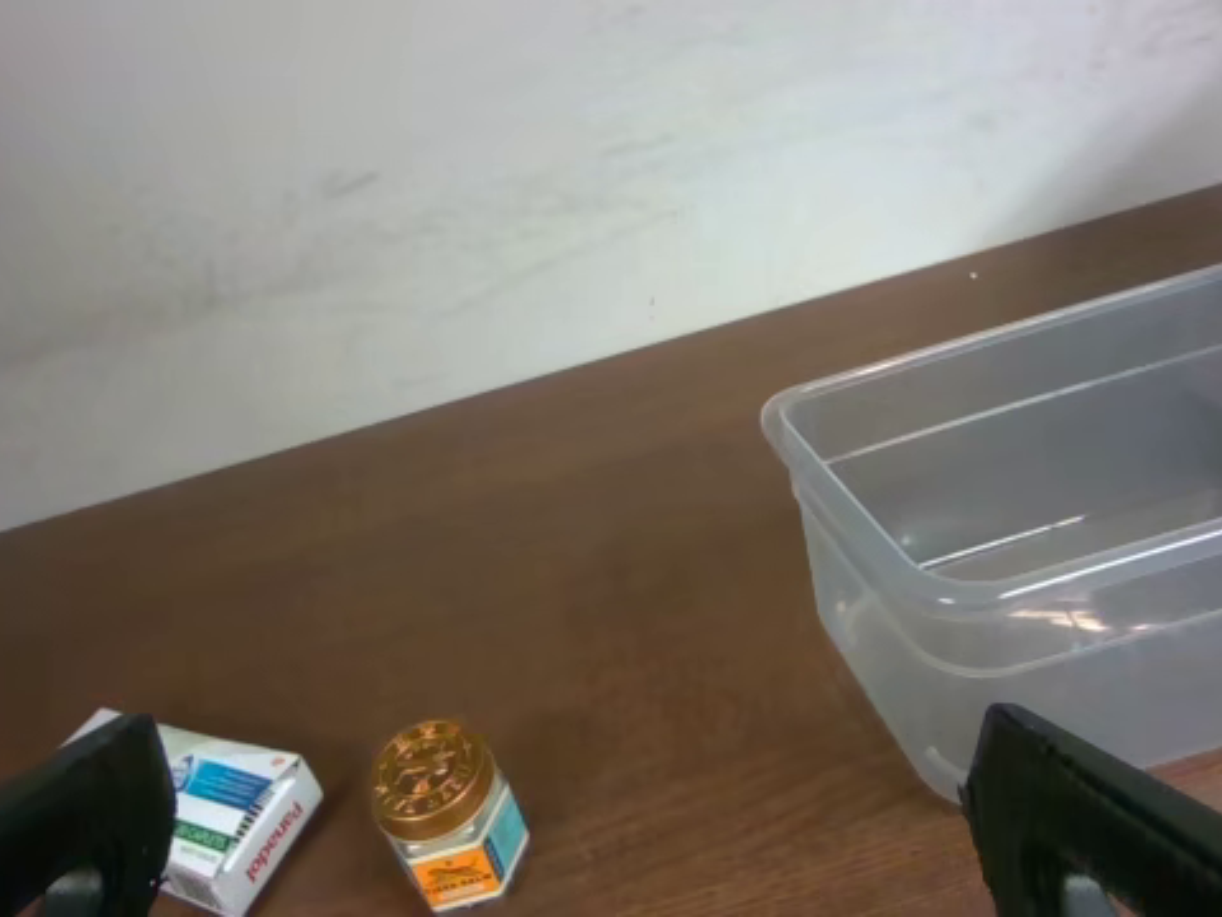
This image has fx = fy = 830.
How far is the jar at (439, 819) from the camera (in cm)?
25.1
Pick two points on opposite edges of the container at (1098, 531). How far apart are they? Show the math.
True span ≈ 15.8 cm
Opposite edges: (1072, 309), (1194, 749)
Apparent span = √((1194 − 1072)² + (749 − 309)²) = 457 px
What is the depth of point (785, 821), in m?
0.276
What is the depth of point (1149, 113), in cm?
62.2
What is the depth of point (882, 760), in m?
0.288
